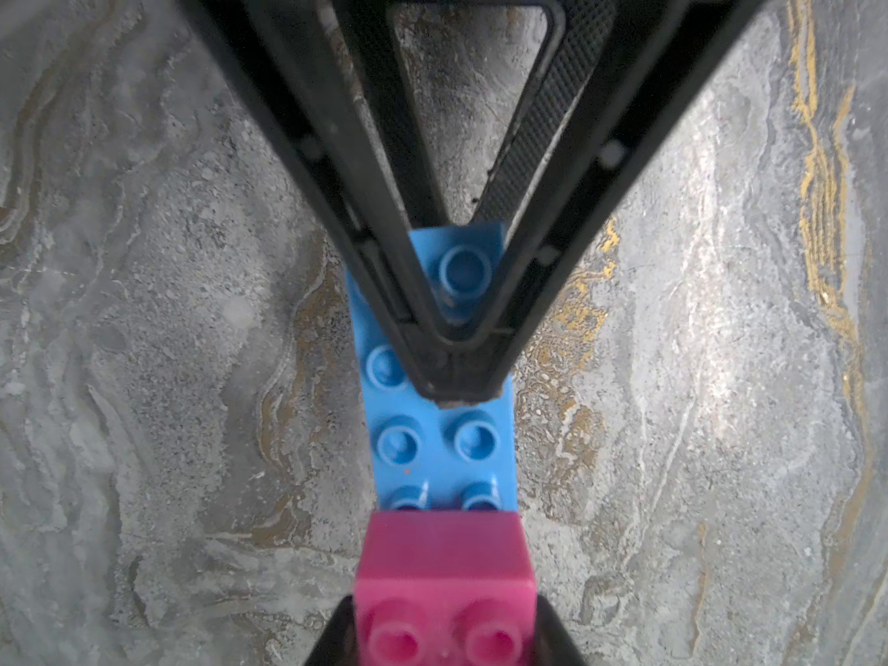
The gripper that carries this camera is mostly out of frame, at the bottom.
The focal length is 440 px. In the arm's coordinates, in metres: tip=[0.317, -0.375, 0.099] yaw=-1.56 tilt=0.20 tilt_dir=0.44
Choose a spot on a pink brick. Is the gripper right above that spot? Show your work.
Pink brick: at (445, 592)
Where the gripper would land: (449, 621)
Error right in the image: about 0.001 m
Error up in the image: about 0.019 m
Image right, in the arm's axes = (cos(yaw), sin(yaw)) = (cos(-1.56), sin(-1.56)) = (0.011, -1.000)
Image up, in the arm's axes = (-sin(yaw), cos(yaw)) = (1.000, 0.011)
Move = error right * image right + error up * image up = 0.001 * (0.011, -1.000) + 0.019 * (1.000, 0.011) = (0.019, -0.001) m
Goal = tip + move = (0.317, -0.375) + (0.019, -0.001) = (0.336, -0.376) m
Length of the move = sqrt(0.019^2 + (-0.001)^2) = 0.019 m
Lined up (within 0.02 m)? 0.019 < 0.02, so yes
